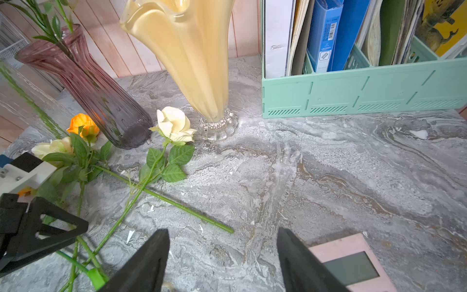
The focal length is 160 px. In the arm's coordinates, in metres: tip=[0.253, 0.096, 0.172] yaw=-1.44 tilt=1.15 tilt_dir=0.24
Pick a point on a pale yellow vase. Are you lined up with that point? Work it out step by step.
Pale yellow vase: at (182, 28)
Where the gripper would land if it went straight down: (252, 263)
Gap right in the image: about -0.035 m
Gap up in the image: about 0.173 m
Image right, in the arm's axes = (cos(yaw), sin(yaw)) = (cos(-1.44), sin(-1.44)) = (0.130, -0.991)
Image up, in the arm's axes = (-sin(yaw), cos(yaw)) = (0.991, 0.130)
Move = gap right * image right + gap up * image up = -0.035 * (0.130, -0.991) + 0.173 * (0.991, 0.130) = (0.167, 0.057) m
New position = tip + move = (0.253, 0.096) + (0.167, 0.057) = (0.420, 0.153) m
Distance to move = sqrt(0.167^2 + 0.057^2) = 0.176 m
Lined up (within 0.02 m)? 0.176 >= 0.02, so no
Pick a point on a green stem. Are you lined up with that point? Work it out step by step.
Green stem: at (111, 172)
Where the gripper would land if it went straight down: (252, 263)
Gap right in the image: about -0.292 m
Gap up in the image: about 0.153 m
Image right, in the arm's axes = (cos(yaw), sin(yaw)) = (cos(-1.44), sin(-1.44)) = (0.130, -0.991)
Image up, in the arm's axes = (-sin(yaw), cos(yaw)) = (0.991, 0.130)
Move = gap right * image right + gap up * image up = -0.292 * (0.130, -0.991) + 0.153 * (0.991, 0.130) = (0.114, 0.309) m
New position = tip + move = (0.253, 0.096) + (0.114, 0.309) = (0.367, 0.405) m
Distance to move = sqrt(0.114^2 + 0.309^2) = 0.329 m
Lined up (within 0.02 m)? 0.329 >= 0.02, so no
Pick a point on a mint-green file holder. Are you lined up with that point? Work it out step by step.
Mint-green file holder: at (295, 92)
Where the gripper would land if it went straight down: (252, 263)
Gap right in the image: about 0.107 m
Gap up in the image: about 0.234 m
Image right, in the arm's axes = (cos(yaw), sin(yaw)) = (cos(-1.44), sin(-1.44)) = (0.130, -0.991)
Image up, in the arm's axes = (-sin(yaw), cos(yaw)) = (0.991, 0.130)
Move = gap right * image right + gap up * image up = 0.107 * (0.130, -0.991) + 0.234 * (0.991, 0.130) = (0.246, -0.076) m
New position = tip + move = (0.253, 0.096) + (0.246, -0.076) = (0.499, 0.020) m
Distance to move = sqrt(0.246^2 + (-0.076)^2) = 0.257 m
Lined up (within 0.02 m)? 0.257 >= 0.02, so no
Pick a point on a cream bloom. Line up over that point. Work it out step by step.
Cream bloom: at (172, 121)
Where the gripper would land if it went straight down: (252, 263)
Gap right in the image: about -0.132 m
Gap up in the image: about 0.216 m
Image right, in the arm's axes = (cos(yaw), sin(yaw)) = (cos(-1.44), sin(-1.44)) = (0.130, -0.991)
Image up, in the arm's axes = (-sin(yaw), cos(yaw)) = (0.991, 0.130)
Move = gap right * image right + gap up * image up = -0.132 * (0.130, -0.991) + 0.216 * (0.991, 0.130) = (0.197, 0.159) m
New position = tip + move = (0.253, 0.096) + (0.197, 0.159) = (0.450, 0.255) m
Distance to move = sqrt(0.197^2 + 0.159^2) = 0.253 m
Already lined up (within 0.02 m)? 0.253 >= 0.02, so no
